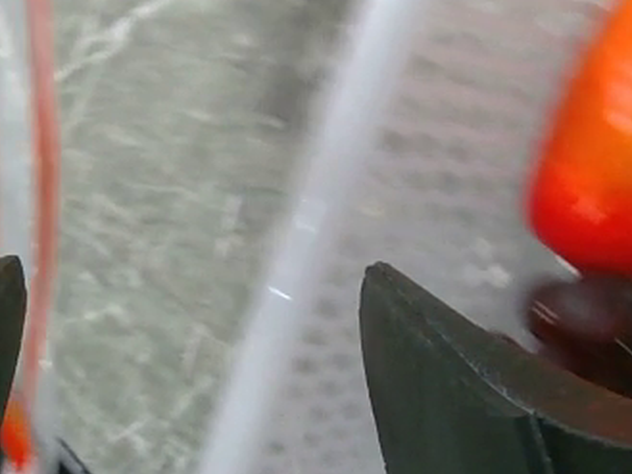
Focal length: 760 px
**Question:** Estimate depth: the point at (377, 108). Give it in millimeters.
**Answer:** 196 millimetres

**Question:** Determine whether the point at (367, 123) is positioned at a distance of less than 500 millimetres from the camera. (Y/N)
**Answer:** Y

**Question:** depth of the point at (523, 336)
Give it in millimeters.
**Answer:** 279 millimetres

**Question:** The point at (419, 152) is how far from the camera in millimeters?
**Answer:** 215 millimetres

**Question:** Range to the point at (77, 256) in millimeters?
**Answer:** 450 millimetres

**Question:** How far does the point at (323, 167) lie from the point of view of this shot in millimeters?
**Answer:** 202 millimetres

